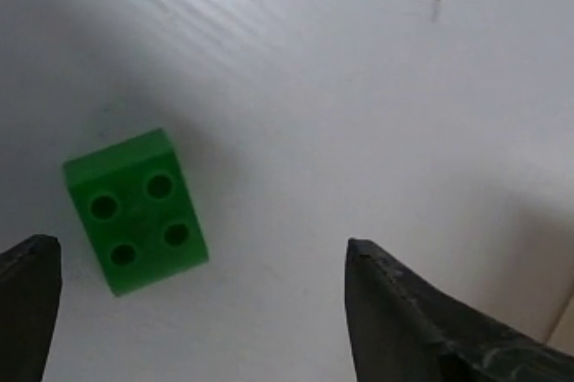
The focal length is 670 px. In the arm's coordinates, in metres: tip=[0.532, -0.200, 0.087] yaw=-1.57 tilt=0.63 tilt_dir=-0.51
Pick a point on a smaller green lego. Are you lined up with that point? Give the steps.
Smaller green lego: at (128, 189)
Going straight down, the gripper lands at: (155, 190)
Gap right in the image: about -0.007 m
Gap up in the image: about 0.001 m
Image right, in the arm's axes = (cos(yaw), sin(yaw)) = (cos(-1.57), sin(-1.57)) = (0.001, -1.000)
Image up, in the arm's axes = (-sin(yaw), cos(yaw)) = (1.000, 0.001)
Move = gap right * image right + gap up * image up = -0.007 * (0.001, -1.000) + 0.001 * (1.000, 0.001) = (0.001, 0.007) m
Goal = tip + move = (0.532, -0.200) + (0.001, 0.007) = (0.533, -0.193) m
Length of the move = sqrt(0.001^2 + 0.007^2) = 0.007 m
Lined up (within 0.02 m)? 0.007 < 0.02, so yes
